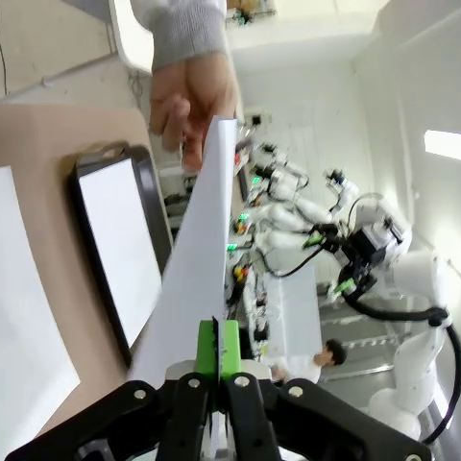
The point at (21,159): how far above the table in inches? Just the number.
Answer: 0.0
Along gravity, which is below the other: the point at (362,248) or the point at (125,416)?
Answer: point at (125,416)
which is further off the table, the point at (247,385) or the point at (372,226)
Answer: point at (372,226)
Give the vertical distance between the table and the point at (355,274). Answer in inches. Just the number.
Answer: 15.8
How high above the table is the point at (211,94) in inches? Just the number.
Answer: 9.6
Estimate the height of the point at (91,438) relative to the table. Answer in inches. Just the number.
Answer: 9.4
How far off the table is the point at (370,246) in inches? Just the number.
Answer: 17.2
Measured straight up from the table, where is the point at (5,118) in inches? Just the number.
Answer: 0.0
